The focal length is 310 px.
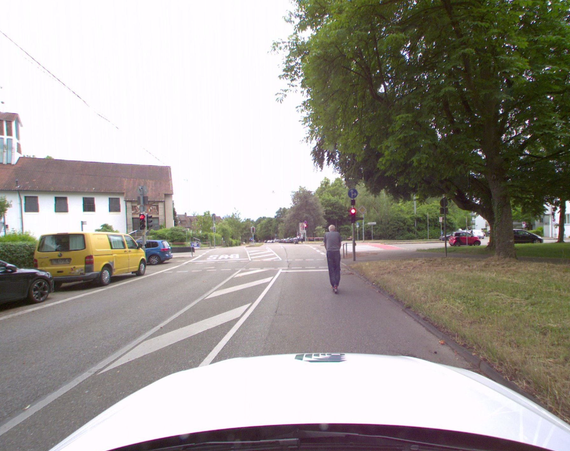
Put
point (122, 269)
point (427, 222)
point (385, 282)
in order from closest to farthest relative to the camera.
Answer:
point (385, 282) → point (122, 269) → point (427, 222)

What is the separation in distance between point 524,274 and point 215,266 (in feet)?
46.3

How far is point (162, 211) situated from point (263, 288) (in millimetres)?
45735

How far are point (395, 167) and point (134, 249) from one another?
11.8 meters

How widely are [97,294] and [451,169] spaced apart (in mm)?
12350

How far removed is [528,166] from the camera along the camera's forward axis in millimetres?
14626

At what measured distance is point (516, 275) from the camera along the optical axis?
6.89m

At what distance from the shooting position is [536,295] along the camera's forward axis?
4951 millimetres

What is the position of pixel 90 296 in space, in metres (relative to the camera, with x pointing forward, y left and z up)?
(9.52, 5.59, -2.06)

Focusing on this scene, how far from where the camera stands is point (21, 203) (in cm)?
4670

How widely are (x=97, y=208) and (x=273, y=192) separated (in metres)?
31.0

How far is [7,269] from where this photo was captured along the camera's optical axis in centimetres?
812

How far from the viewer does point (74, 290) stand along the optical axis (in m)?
10.9

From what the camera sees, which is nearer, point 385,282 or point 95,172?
point 385,282

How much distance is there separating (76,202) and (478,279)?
180 ft

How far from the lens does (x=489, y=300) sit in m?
5.09

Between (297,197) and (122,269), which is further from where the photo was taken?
(297,197)

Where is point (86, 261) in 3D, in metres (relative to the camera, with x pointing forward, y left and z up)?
(10.99, 6.54, -1.20)

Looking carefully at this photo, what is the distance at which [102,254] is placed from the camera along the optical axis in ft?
38.1

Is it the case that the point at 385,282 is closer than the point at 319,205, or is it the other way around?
the point at 385,282

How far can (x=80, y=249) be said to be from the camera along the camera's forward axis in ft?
36.1

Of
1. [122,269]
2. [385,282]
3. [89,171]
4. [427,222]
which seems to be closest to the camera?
[385,282]

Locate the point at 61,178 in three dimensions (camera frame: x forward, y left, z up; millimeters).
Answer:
(49901, 32880, 6756)
